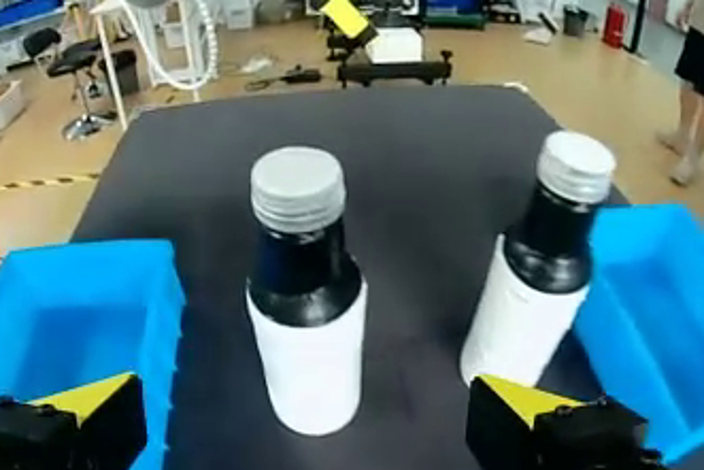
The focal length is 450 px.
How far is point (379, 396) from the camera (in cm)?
31.4
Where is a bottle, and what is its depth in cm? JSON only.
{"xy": [305, 286], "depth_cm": 20.5}
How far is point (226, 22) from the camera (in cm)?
379.8
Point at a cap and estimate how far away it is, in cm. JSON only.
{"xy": [296, 179], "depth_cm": 18.6}
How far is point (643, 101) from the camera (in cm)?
252.3
